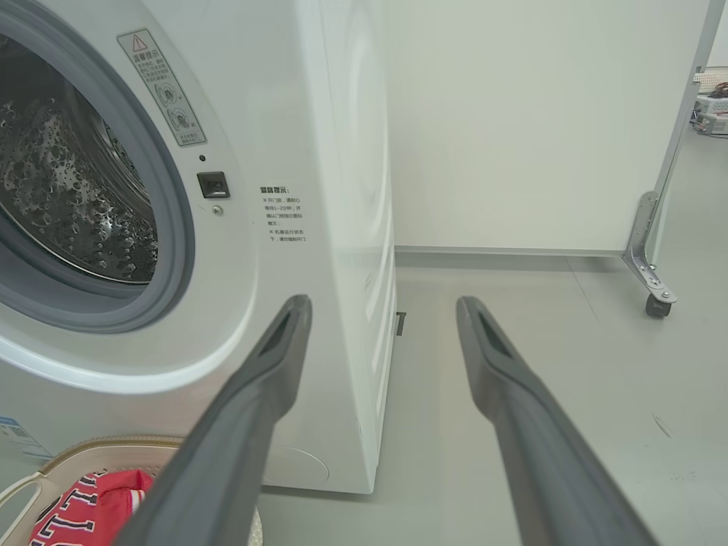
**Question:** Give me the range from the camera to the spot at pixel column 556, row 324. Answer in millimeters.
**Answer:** 803 mm

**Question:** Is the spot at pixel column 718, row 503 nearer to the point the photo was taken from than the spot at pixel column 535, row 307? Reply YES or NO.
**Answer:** YES

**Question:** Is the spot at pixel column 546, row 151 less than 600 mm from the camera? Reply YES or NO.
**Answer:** NO

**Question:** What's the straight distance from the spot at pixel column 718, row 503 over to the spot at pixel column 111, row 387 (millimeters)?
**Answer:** 795 mm

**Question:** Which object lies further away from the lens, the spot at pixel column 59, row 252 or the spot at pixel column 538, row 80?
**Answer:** the spot at pixel column 538, row 80

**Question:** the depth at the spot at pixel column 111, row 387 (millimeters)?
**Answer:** 434 mm

